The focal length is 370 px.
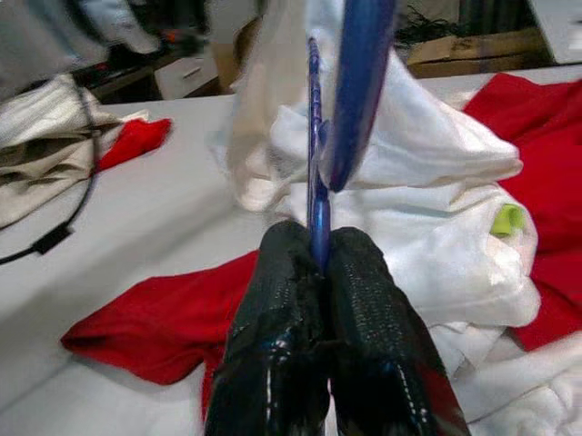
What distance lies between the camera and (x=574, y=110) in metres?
0.324

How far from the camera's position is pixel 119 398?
0.274 metres

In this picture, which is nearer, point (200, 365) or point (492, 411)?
point (492, 411)

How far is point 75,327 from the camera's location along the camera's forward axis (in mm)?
312

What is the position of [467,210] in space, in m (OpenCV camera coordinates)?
(0.104, -0.004, 0.215)

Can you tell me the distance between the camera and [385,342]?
2.26 inches

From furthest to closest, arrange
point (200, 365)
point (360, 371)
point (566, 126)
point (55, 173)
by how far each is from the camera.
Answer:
point (55, 173)
point (566, 126)
point (200, 365)
point (360, 371)

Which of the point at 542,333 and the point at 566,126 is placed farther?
the point at 566,126

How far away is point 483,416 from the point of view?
0.617ft

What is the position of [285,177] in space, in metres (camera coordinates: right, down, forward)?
(-0.004, -0.032, 0.302)

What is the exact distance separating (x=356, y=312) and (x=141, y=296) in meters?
0.289

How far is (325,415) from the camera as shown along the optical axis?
60 mm

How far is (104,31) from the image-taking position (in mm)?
235

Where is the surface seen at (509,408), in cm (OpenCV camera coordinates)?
(11.0, 9.7, 18.6)

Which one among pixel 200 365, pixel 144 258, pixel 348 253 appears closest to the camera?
pixel 348 253

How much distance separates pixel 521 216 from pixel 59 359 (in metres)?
0.370

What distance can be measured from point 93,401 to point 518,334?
293 mm

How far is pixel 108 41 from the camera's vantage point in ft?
0.791

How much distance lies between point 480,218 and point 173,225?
1.154 feet

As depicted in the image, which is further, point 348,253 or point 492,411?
point 492,411

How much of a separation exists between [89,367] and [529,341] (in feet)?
1.040

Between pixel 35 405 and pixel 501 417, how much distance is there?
32.2cm

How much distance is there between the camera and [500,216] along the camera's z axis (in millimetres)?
208
